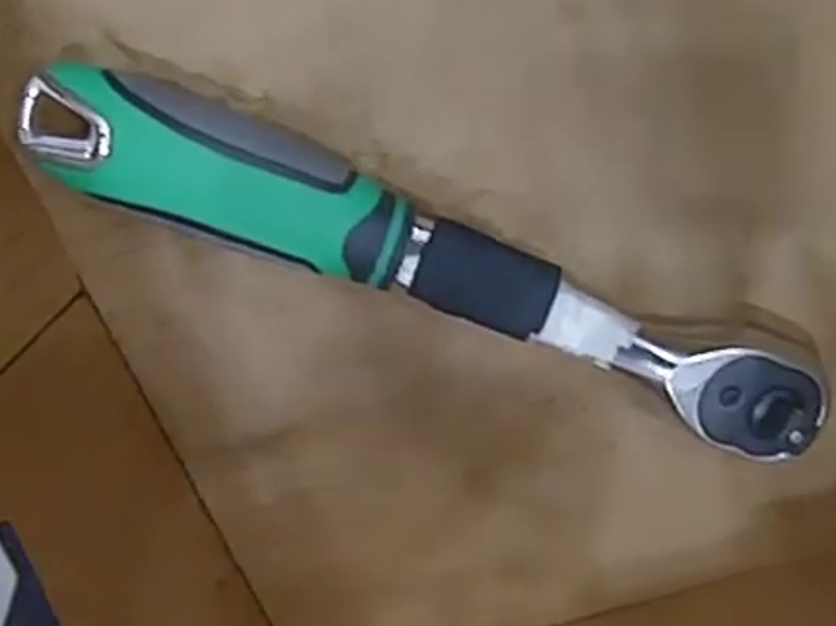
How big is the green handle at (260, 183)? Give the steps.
Actual size ≈ 8.5 cm
Endpoints: (23, 102), (407, 233)
Apparent size = √((407 − 23)² + (233 − 102)²) = 406 px
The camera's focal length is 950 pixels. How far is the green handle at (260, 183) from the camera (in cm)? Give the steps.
Depth = focal length × actual size / apparent size = 950 × 8.5 / 406 = 19.9 cm
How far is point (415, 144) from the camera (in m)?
0.23
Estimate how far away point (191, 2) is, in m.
0.21
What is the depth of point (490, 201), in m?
0.23
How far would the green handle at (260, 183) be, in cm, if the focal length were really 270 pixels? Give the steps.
Depth = focal length × actual size / apparent size = 270 × 8.5 / 406 = 5.7 cm
